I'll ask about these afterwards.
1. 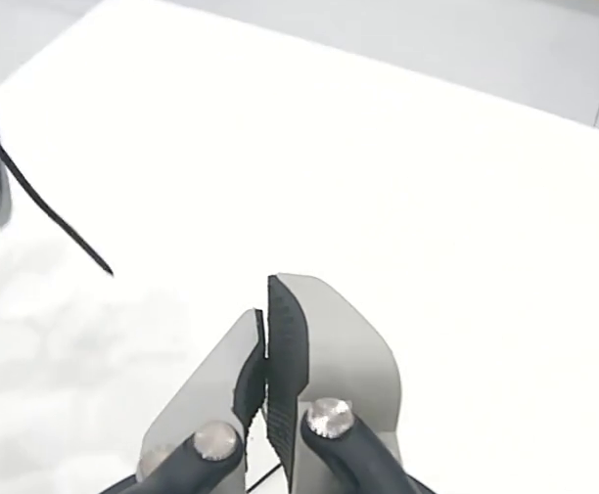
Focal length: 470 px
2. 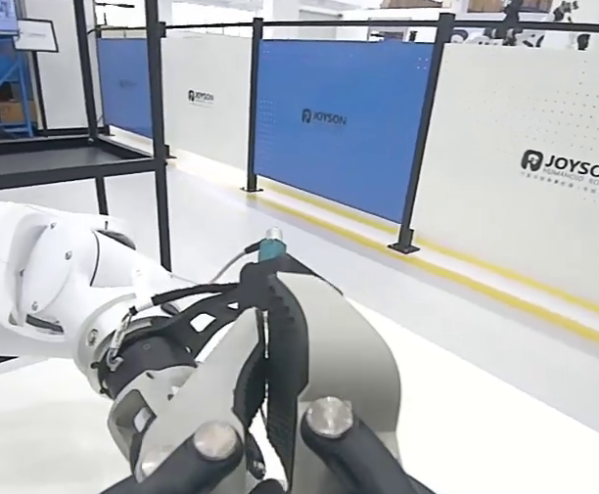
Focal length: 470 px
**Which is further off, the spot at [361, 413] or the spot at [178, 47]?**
The spot at [178, 47].

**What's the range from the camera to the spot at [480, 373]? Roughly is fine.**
Around 593 mm.

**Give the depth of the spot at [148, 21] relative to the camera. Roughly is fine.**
Around 794 mm.

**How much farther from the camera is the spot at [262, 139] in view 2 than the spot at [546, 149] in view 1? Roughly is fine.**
1825 mm.

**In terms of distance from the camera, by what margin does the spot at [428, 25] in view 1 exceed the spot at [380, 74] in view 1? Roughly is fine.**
Around 850 mm.

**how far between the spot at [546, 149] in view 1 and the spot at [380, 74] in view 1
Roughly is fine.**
Around 166 mm.

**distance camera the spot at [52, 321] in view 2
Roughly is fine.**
Around 315 mm.

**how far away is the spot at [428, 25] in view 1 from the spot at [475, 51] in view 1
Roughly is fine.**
Around 150 mm.

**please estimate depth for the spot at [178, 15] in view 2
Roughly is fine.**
Around 4355 mm.

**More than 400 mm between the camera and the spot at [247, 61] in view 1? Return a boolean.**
True

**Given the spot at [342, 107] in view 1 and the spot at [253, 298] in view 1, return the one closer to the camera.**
The spot at [253, 298] in view 1.

